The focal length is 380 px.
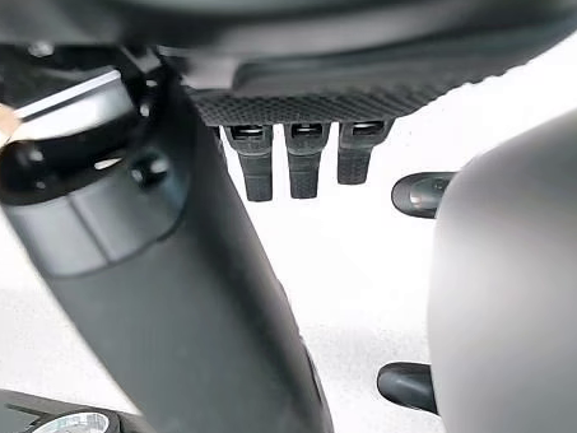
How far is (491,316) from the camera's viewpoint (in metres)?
0.160

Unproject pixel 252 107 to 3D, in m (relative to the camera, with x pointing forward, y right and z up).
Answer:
(0.084, -0.008, 0.023)

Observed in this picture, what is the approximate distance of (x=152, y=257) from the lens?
0.192 ft

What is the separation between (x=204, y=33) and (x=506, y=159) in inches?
4.58

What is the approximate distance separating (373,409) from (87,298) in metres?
0.573

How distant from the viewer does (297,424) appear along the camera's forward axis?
87mm

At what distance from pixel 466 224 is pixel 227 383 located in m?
0.130

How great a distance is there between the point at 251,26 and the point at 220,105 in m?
0.034

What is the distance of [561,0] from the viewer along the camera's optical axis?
0.168 ft

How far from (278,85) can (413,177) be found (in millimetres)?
495

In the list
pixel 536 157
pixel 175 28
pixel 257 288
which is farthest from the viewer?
pixel 536 157

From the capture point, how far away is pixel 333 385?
1.842 ft

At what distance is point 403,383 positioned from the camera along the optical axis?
1.707ft

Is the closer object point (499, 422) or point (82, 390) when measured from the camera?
point (499, 422)

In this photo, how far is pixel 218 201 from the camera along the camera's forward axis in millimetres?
67

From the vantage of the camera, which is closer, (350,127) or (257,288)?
(257,288)

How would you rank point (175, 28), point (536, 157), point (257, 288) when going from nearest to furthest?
1. point (175, 28)
2. point (257, 288)
3. point (536, 157)

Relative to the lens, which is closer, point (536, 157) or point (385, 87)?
point (385, 87)

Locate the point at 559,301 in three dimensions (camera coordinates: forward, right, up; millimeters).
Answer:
(140, 94, -30)

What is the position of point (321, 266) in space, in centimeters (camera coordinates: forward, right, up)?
(56.4, 4.7, -7.4)

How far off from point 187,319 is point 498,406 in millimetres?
143

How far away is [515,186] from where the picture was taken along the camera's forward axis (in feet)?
0.407

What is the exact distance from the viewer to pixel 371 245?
544mm
